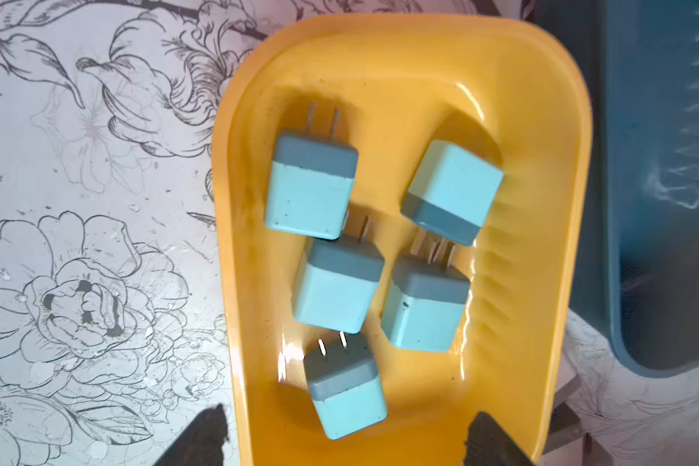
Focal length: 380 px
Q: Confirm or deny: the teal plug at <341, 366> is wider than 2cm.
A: Yes.
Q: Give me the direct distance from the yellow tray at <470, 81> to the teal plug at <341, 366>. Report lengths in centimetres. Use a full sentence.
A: The 3D distance between the yellow tray at <470, 81> and the teal plug at <341, 366> comes to 16.9cm.
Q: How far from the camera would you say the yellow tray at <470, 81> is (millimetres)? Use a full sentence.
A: The depth of the yellow tray at <470, 81> is 217mm.
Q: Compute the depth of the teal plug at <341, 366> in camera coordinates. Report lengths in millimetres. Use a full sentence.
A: The z-distance from the camera to the teal plug at <341, 366> is 221mm.
